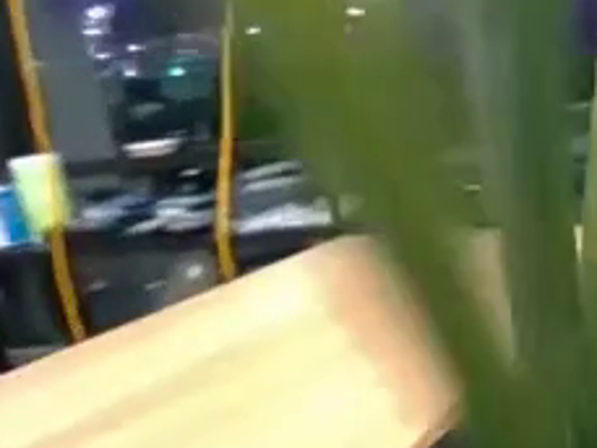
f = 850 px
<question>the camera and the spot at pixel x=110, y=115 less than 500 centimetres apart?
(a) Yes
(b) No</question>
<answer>a</answer>
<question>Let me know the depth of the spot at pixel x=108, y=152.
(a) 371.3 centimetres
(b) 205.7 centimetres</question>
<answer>a</answer>
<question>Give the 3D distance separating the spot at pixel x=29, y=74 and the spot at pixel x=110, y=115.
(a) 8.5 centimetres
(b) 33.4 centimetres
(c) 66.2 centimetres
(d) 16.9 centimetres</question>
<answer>b</answer>
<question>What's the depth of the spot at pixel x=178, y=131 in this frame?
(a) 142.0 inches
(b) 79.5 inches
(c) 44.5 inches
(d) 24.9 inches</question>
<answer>a</answer>
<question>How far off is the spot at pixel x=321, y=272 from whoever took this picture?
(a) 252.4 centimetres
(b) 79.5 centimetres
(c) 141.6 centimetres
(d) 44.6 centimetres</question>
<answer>d</answer>
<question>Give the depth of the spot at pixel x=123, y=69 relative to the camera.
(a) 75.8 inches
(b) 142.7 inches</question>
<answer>b</answer>
